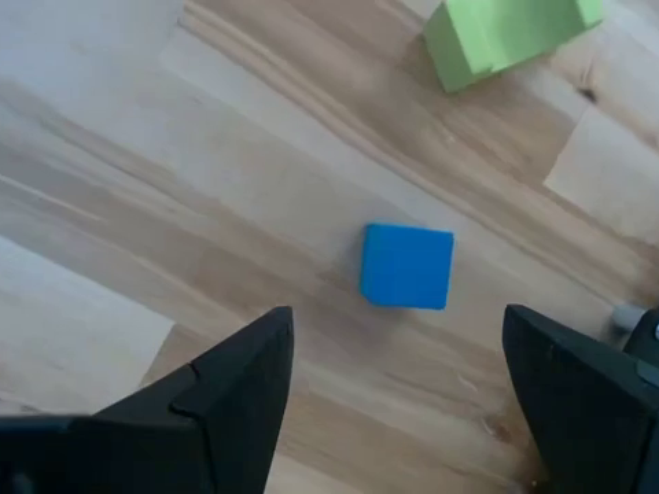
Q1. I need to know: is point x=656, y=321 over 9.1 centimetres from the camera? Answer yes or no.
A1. Yes.

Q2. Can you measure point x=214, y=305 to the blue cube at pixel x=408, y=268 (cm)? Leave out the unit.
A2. 8.3

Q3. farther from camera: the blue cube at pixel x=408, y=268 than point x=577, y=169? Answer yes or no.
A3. No.

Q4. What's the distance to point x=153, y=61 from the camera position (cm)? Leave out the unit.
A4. 18.0

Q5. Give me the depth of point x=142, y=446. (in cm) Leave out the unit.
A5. 4.7

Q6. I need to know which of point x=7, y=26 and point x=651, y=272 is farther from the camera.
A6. point x=651, y=272

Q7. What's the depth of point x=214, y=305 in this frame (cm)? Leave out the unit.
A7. 19.1

